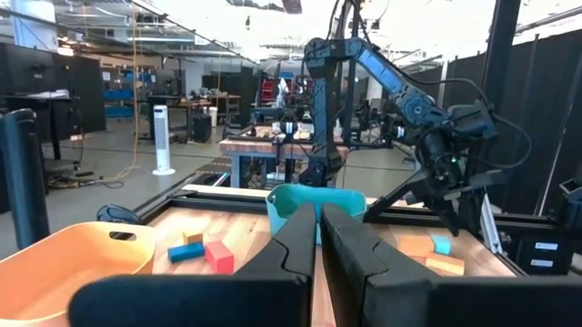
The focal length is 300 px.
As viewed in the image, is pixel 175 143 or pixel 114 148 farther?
pixel 175 143

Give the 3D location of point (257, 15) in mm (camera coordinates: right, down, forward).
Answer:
(-571, -2454, 4790)

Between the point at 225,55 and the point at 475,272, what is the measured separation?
5308mm

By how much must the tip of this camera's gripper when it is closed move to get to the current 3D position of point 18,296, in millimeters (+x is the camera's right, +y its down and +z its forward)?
(-356, 146, 259)

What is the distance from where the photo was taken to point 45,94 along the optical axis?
3.55 meters

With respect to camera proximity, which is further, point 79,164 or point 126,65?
point 126,65

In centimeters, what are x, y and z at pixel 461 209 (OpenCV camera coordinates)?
(39.3, 10.1, 68.3)

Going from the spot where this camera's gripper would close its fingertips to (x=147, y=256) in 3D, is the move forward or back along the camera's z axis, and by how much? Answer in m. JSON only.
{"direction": "forward", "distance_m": 0.339}

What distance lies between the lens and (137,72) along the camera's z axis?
503.4cm

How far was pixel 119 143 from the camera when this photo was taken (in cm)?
518.6

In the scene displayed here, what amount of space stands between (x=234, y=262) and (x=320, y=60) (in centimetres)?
45.2

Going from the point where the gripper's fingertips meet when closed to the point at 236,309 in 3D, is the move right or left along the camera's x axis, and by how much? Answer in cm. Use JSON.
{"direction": "left", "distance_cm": 1.7}

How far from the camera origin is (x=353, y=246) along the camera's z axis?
0.234ft

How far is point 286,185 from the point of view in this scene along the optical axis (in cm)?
70.3

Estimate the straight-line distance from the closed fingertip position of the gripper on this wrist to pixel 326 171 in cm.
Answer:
58.2

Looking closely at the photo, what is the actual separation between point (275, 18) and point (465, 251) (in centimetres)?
496.7

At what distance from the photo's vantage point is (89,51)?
4.93m

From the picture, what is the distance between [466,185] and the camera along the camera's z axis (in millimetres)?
518

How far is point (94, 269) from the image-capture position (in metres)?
0.46

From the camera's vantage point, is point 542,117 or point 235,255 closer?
point 235,255

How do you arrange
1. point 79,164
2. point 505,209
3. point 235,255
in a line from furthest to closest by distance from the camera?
point 79,164 → point 505,209 → point 235,255

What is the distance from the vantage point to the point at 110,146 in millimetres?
5000

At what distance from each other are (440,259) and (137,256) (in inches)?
20.33

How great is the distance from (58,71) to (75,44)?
1342mm

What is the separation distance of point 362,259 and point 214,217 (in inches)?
26.55

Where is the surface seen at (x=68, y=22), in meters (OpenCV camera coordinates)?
(-3.597, -2.311, 4.681)

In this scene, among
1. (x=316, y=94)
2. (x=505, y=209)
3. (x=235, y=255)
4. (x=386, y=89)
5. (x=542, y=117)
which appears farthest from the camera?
(x=505, y=209)
